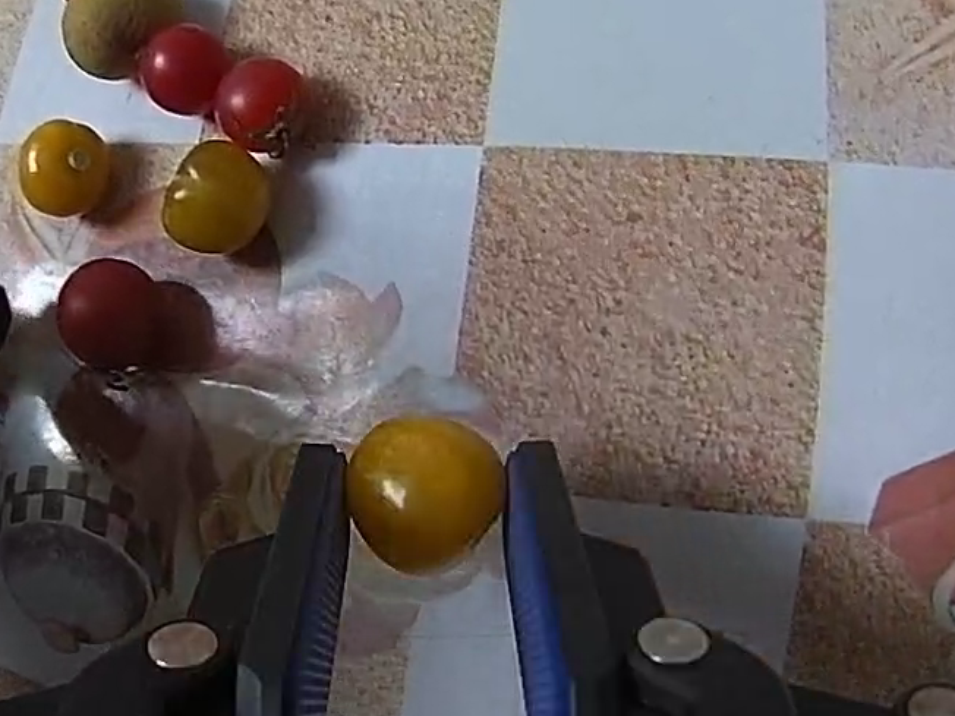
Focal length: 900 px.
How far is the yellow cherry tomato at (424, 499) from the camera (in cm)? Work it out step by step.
Physical span: about 2.1 cm
Opposite edges: (424, 415), (424, 574)
Apparent span = 574 - 415 = 159 px
Distance from the camera = focal length * physical span / apparent span = 900 * 2.1 / 159 = 11.9 cm
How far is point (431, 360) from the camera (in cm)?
16.6
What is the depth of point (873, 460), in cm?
13.6
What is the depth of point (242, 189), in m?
0.169
